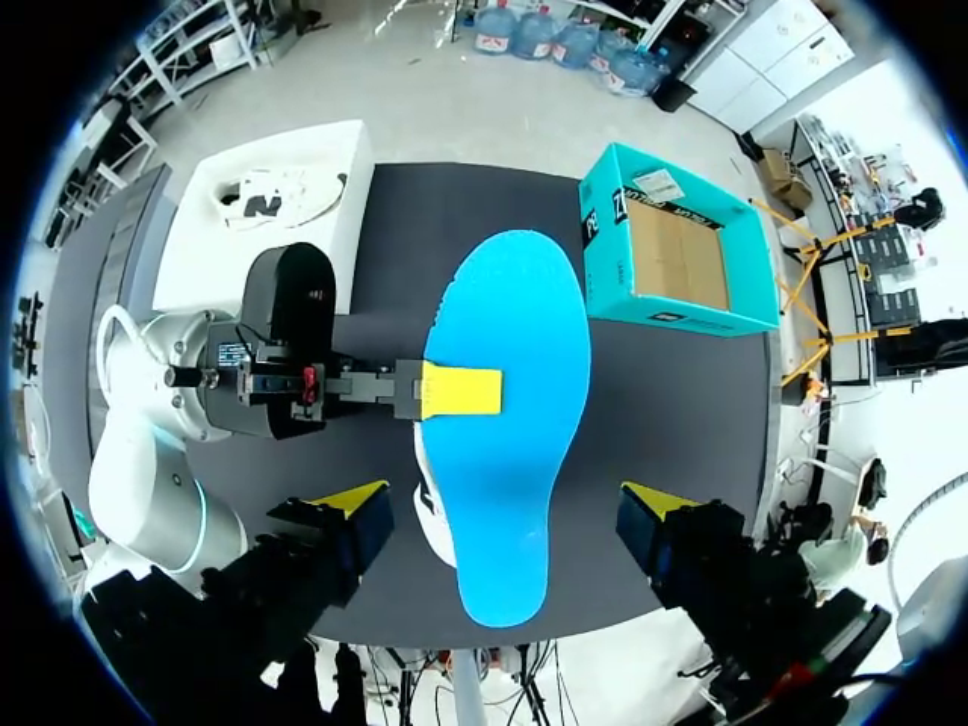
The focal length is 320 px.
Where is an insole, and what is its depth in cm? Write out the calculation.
Location: (507, 439)
Edge pixels: (421, 422), (575, 434)
Size in pixels = √((575 − 421)² + (434 − 422)²) = 154 px
Actual size ≈ 8.0 cm
Depth = focal length × actual size ÷ size in pixels = 320 × 8.0 ÷ 154 = 16.6 cm
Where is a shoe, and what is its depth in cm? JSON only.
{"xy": [431, 530], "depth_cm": 43.7}
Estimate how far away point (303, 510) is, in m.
0.069
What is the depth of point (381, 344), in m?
0.481
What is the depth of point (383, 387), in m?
0.136
